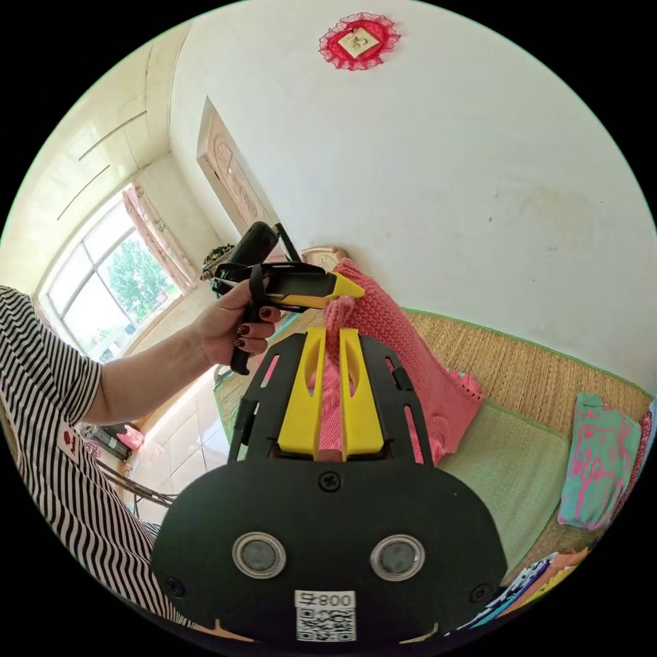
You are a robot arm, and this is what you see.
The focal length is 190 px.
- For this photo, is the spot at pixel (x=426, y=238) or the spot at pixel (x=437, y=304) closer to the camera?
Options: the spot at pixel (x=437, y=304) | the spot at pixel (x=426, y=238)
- the spot at pixel (x=426, y=238)
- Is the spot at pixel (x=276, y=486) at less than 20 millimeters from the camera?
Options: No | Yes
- No
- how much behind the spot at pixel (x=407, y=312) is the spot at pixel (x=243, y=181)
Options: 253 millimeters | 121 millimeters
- 253 millimeters
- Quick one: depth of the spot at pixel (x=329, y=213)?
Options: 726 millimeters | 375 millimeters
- 726 millimeters
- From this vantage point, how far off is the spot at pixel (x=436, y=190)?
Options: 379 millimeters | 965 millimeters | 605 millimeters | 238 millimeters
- 379 millimeters
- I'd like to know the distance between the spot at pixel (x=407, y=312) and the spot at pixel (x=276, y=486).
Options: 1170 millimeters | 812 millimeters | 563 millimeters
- 812 millimeters
